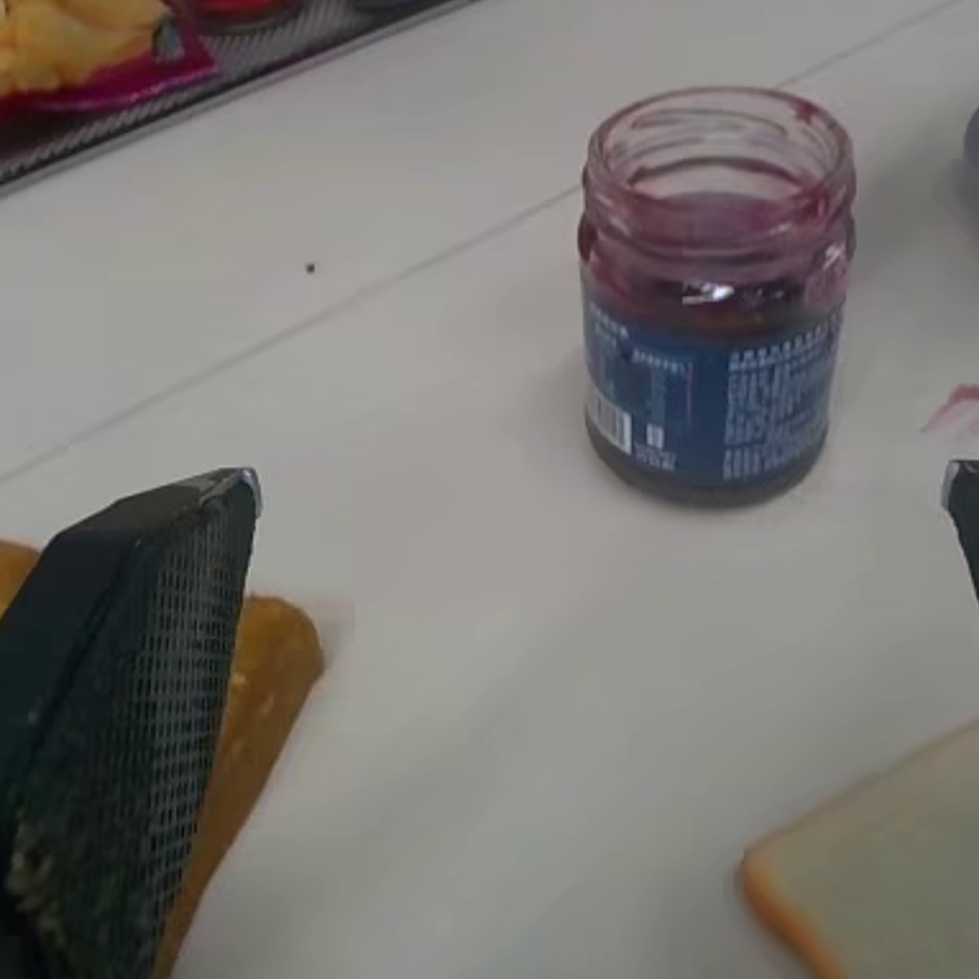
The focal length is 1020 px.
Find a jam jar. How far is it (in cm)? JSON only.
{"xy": [714, 287], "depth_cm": 19.2}
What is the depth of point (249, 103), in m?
0.415
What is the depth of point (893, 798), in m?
0.164
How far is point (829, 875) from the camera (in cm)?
15.6
